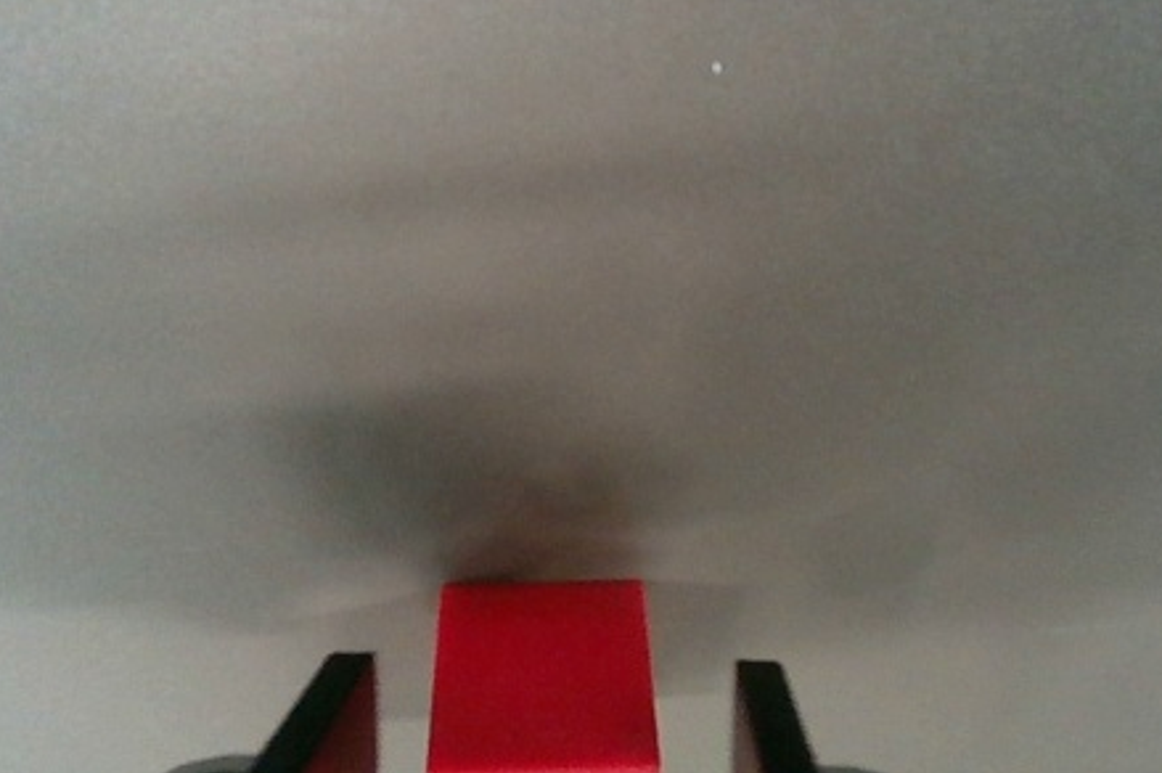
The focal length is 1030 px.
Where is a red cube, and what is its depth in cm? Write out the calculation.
Location: (541, 755)
Edges: (432, 728), (654, 724)
Size in the image = sqrt((654 - 432)**2 + (728 - 724)**2) = 222 px
Actual size ~ 3.0 cm
Distance from the camera = focal length * actual size / size in the image = 1030 * 3.0 / 222 = 13.9 cm
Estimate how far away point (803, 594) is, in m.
0.177
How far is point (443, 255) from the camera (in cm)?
12.6
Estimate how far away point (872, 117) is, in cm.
11.7
